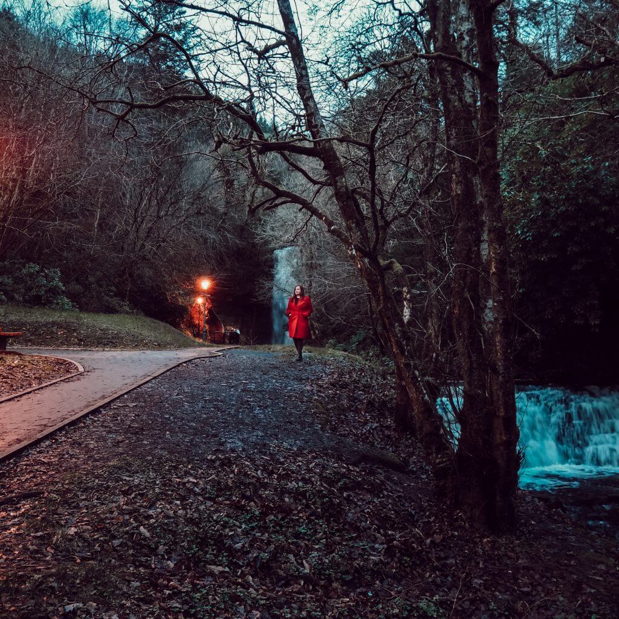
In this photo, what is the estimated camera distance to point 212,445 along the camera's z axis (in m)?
5.82

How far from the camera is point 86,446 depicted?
206 inches

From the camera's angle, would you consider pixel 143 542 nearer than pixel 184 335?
Yes

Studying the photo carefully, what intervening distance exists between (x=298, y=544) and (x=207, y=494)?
108 centimetres

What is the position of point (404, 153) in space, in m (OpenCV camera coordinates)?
(1.65, -2.70, 7.61)

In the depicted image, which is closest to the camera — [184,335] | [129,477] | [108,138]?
[129,477]

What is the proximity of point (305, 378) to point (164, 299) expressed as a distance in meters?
17.5

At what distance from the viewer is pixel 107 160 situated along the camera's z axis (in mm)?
18859

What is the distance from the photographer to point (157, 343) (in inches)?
708

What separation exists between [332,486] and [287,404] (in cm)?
309

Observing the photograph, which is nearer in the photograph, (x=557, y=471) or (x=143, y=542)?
(x=143, y=542)

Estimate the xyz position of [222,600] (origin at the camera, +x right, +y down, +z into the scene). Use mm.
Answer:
(-632, 2120, 3193)

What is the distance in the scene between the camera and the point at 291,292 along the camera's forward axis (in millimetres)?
25594

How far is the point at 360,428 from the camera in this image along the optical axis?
8359 millimetres

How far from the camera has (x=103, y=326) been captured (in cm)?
1769

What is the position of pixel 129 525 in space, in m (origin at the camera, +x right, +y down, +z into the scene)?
(-1.54, 1.84, 3.75)

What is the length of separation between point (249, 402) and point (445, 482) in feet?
12.3

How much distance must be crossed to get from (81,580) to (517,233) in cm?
1240

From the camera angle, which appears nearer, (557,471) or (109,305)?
(557,471)

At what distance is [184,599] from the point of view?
3.09 metres

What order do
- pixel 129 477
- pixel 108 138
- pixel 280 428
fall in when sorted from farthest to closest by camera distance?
pixel 108 138, pixel 280 428, pixel 129 477

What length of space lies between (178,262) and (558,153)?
19505 mm

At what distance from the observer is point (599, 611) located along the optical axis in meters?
3.93
